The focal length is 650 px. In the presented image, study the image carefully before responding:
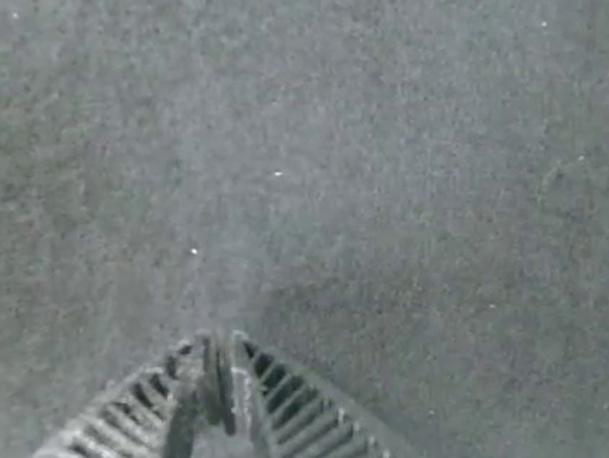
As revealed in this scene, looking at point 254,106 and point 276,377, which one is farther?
point 254,106

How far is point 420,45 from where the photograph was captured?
147 millimetres

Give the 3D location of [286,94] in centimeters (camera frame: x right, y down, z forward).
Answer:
(-0.4, -2.9, 14.5)

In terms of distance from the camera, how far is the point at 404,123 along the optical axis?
146mm

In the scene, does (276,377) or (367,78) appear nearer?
(276,377)

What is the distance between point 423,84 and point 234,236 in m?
0.053

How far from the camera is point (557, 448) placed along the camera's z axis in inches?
5.82

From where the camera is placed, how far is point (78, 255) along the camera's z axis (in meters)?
0.143

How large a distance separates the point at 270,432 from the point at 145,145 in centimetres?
7.3

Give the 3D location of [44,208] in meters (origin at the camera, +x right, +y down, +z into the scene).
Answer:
(-0.058, -0.004, 0.143)

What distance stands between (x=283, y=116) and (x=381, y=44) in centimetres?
2.6

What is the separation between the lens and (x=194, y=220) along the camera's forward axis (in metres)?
0.144

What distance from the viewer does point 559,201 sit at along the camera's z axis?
5.82 inches

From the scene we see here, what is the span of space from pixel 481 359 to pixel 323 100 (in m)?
0.067

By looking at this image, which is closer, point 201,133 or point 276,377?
point 276,377

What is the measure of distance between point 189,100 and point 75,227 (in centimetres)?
3.8

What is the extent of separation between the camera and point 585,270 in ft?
0.486

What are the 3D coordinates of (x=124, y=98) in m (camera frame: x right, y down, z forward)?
(-0.039, -0.028, 0.144)

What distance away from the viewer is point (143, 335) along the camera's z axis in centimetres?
14.3

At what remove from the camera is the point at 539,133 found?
148 mm

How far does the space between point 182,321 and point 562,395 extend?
0.086 m
